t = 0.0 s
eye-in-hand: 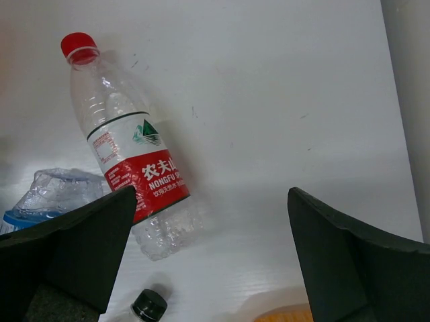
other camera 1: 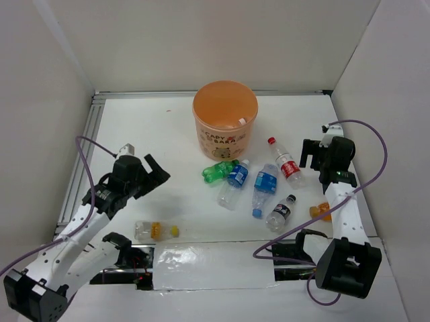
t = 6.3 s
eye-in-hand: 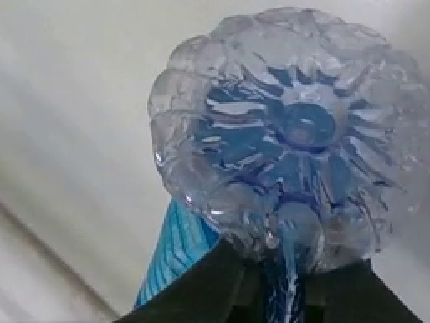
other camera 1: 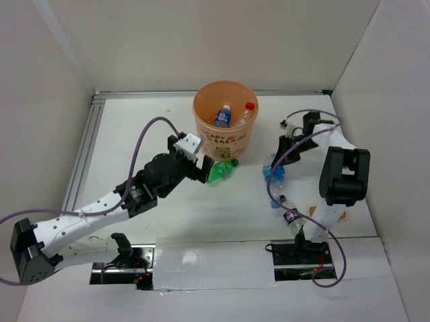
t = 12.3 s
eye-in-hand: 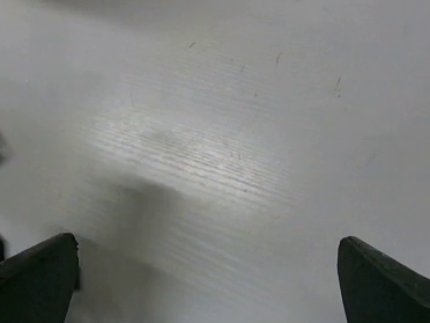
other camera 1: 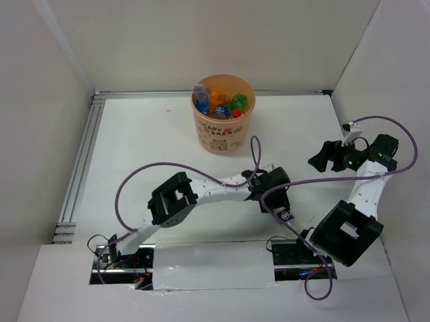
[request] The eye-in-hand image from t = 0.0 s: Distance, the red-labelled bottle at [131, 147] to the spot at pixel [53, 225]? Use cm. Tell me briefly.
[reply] Just about 13.9 centimeters.
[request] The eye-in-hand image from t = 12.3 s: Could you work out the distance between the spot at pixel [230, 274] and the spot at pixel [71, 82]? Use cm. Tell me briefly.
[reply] About 20.7 centimeters apart.
